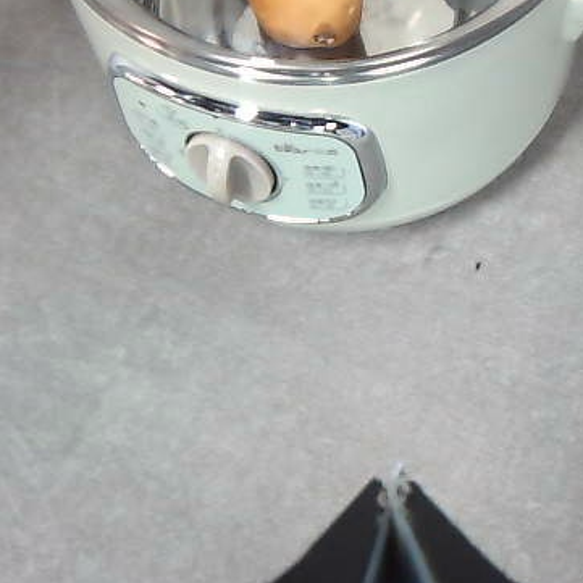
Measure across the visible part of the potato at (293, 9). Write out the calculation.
Real span ~ 5.3 cm
Edge pixels: (251, 9), (362, 9)
Span in the image = 362 - 251 = 111 px
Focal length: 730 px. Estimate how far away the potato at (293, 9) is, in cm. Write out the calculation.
Distance = focal length * real span / span in the image = 730 * 5.3 / 111 = 34.9 cm
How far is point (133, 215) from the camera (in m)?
0.405
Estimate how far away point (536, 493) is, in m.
0.354
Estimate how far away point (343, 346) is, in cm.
37.9
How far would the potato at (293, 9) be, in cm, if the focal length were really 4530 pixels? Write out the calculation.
Distance = focal length * real span / span in the image = 4530 * 5.3 / 111 = 216.3 cm
